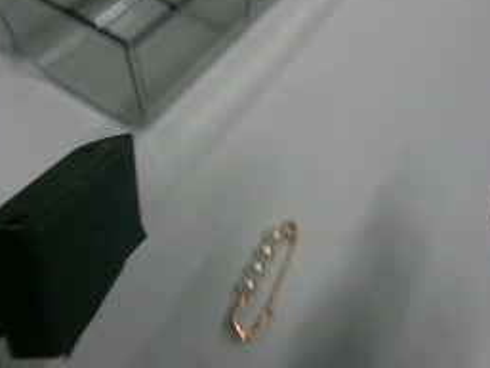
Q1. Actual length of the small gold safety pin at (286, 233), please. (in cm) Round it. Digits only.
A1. 4

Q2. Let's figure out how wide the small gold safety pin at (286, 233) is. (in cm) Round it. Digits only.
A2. 1

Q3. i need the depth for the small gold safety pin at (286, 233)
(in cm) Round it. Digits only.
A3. 13

